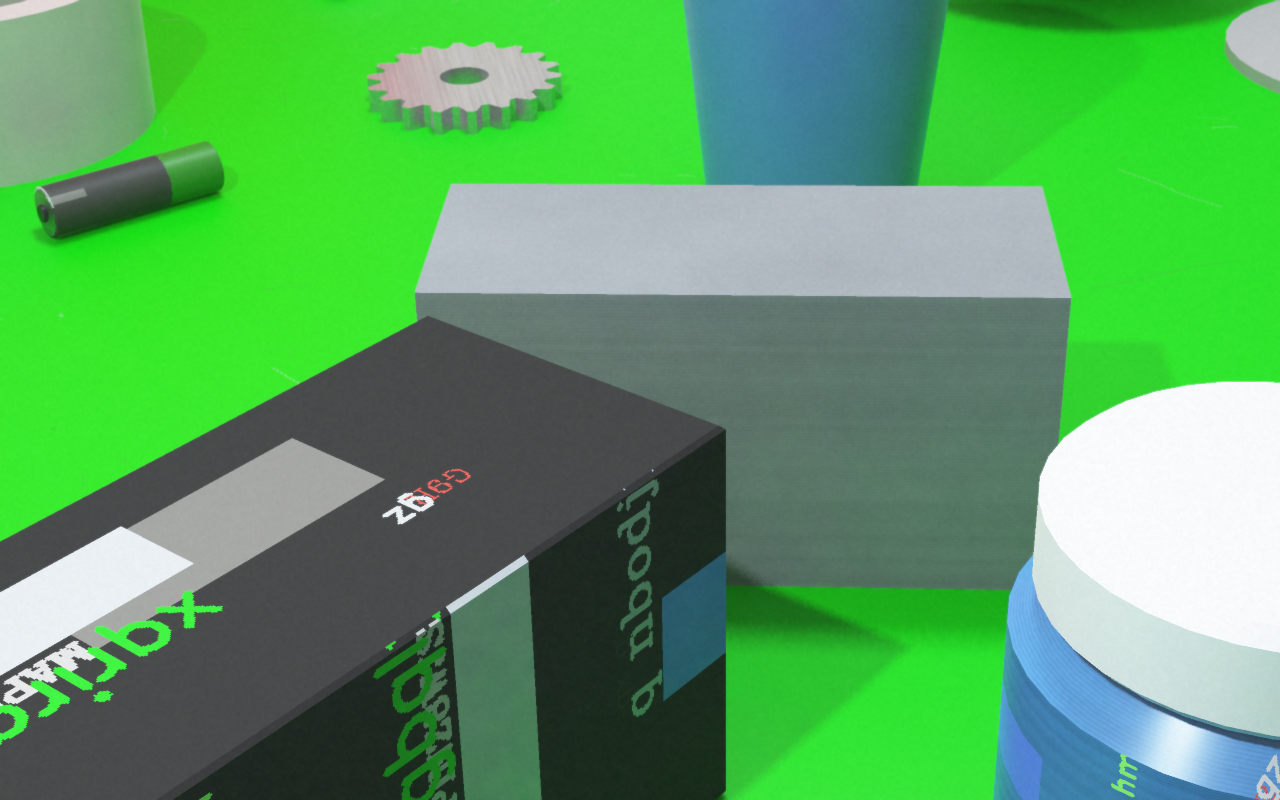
d(the battery near column 128, row 189, the gear near column 464, row 88) (millimeters):
115
d(pixel column 688, row 645, the block near column 801, row 351) (millimeters):
76
d(pixel column 708, row 470, pixel column 880, row 155) (millimeters):
220
d(pixel column 1007, row 330, pixel column 210, row 768) (millimeters):
187
d(pixel column 1066, row 427, pixel column 6, row 101) (millimeters):
309
